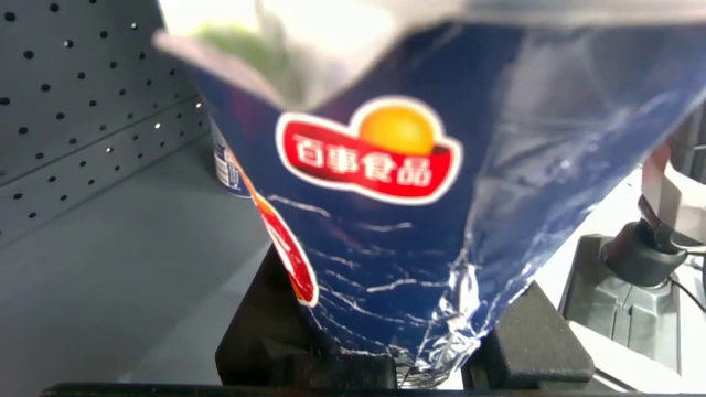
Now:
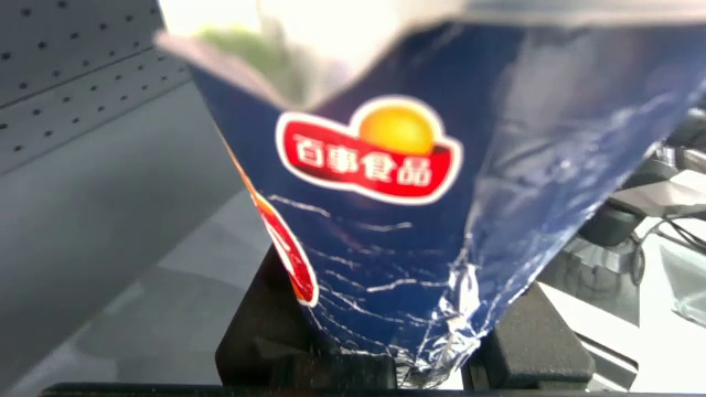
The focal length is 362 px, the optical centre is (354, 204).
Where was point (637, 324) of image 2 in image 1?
[678, 372]
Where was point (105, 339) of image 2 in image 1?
[165, 368]
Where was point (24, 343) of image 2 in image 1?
[96, 368]
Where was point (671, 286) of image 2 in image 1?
out of view
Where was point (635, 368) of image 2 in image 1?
out of view
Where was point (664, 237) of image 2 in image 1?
out of view
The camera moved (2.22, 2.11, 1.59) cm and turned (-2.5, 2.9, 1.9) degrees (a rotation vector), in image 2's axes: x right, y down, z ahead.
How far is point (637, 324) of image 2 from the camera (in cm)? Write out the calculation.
Match in image 1: (678, 372)
Lens distortion: small
With the camera's turn undone = (678, 372) rotated by (2.5, -2.9, -1.9) degrees = (646, 337)
Shift in y = 337 − 324 = 13 px
Pixels from centre = 337 − 204 = 133 px
Depth = (focal length × move down − pixels from centre × move ahead) / shift = (362 × 2.11 − 133 × 1.59) / 13 = (763.82 − 211.47) / 13 = 552.35 / 13 = 42.5 cm
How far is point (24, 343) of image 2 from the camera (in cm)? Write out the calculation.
Match in image 1: (96, 368)
Lens distortion: small
With the camera's turn undone = (96, 368) rotated by (2.5, -2.9, -1.9) degrees = (78, 364)
Shift in x = 78 − 24 = 54 px
Pixels from centre = 78 − 354 = -276 px
Depth = (focal length × move right − pixels from centre × move ahead) / shift = (362 × 2.22 − (-276) × 1.59) / 54 = (803.64 − (-438.84)) / 54 = 1242.48 / 54 = 23.0 cm
